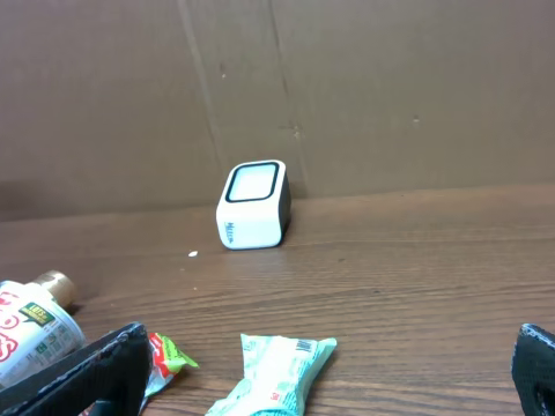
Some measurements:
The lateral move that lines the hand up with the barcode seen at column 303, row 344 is two centimetres left.
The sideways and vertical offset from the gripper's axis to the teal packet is four centimetres left and sixteen centimetres down.
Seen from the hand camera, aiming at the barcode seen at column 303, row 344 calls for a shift down.
